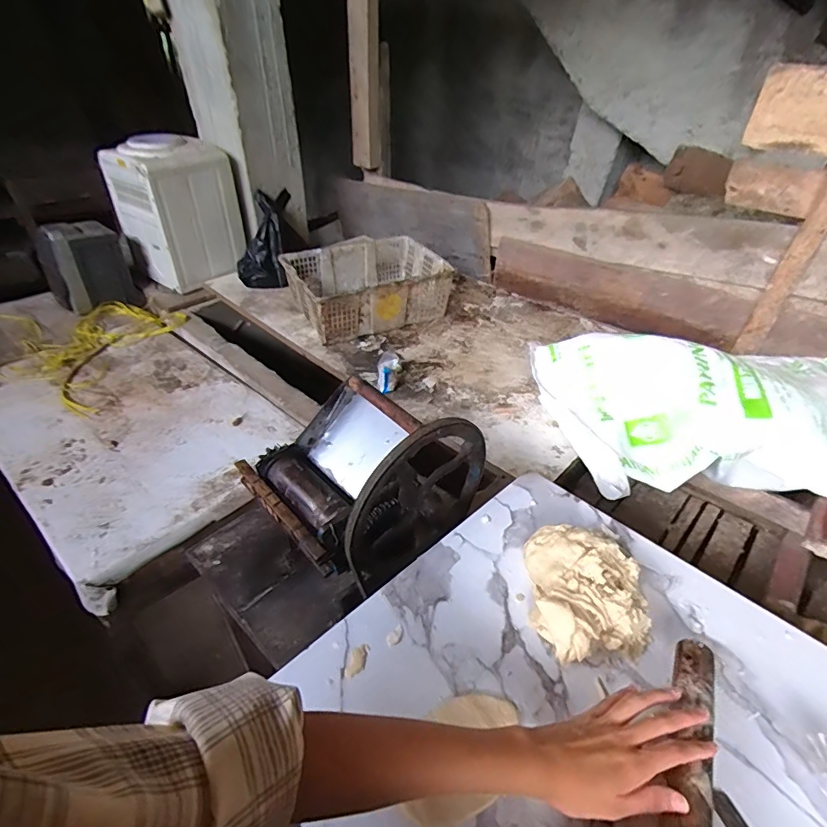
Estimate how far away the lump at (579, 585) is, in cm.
55.1
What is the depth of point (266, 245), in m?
1.628
